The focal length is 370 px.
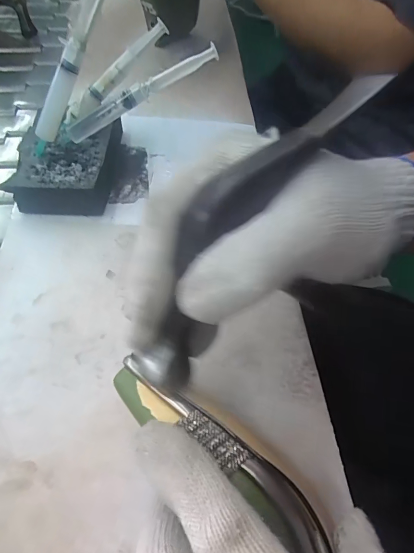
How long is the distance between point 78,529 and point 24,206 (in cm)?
25.9

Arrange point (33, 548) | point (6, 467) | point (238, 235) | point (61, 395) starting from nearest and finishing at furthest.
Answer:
point (238, 235)
point (33, 548)
point (6, 467)
point (61, 395)

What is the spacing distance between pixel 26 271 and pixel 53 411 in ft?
0.396

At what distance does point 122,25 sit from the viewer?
0.746 meters

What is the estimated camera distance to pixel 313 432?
0.249 metres

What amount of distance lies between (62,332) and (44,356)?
0.068 ft

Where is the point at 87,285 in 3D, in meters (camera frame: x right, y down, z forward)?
(-0.095, 0.007, 0.295)

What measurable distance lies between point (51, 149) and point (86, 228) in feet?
0.283

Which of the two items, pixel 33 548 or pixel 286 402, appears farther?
pixel 286 402

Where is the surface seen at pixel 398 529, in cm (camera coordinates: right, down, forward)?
(17.5, 23.0, 33.8)

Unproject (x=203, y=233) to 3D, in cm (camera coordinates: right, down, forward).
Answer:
(-0.1, -1.9, 16.5)

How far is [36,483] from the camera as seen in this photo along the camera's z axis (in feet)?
0.724

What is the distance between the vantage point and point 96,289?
296 millimetres

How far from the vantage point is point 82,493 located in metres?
0.220

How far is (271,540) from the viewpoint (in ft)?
0.433

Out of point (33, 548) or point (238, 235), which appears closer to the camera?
point (238, 235)

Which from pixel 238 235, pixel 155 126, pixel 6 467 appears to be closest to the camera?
pixel 238 235

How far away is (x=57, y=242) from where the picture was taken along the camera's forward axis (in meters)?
0.321

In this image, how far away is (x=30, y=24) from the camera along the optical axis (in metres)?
0.663

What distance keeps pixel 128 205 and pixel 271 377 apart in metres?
0.206

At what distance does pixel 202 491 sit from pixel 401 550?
301 millimetres

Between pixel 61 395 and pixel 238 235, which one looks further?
pixel 61 395

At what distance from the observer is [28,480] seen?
0.222 meters
